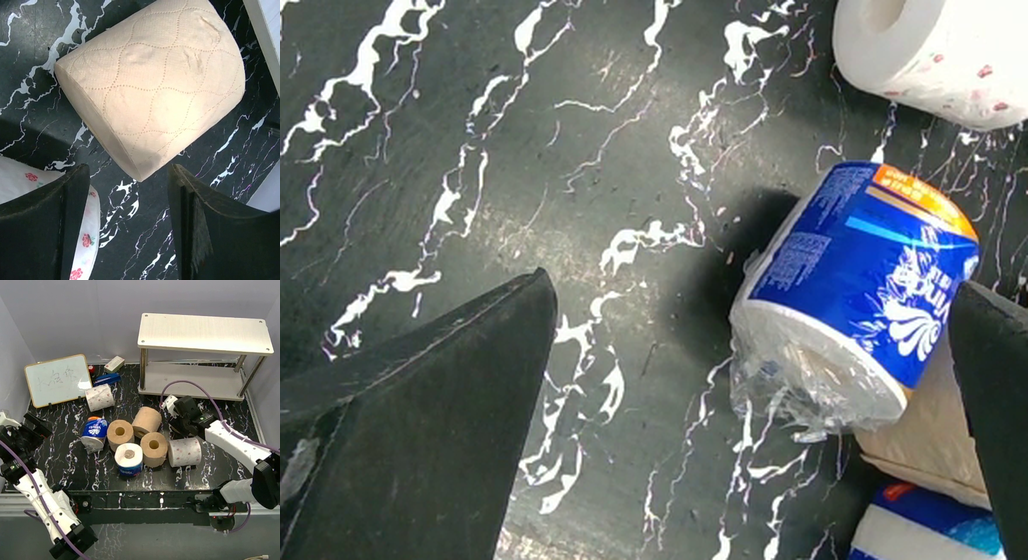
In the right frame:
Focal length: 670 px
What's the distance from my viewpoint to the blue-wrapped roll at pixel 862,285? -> 0.324 m.
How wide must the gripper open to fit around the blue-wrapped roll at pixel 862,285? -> 0.102 m.
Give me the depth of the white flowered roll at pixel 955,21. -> 0.375 m.
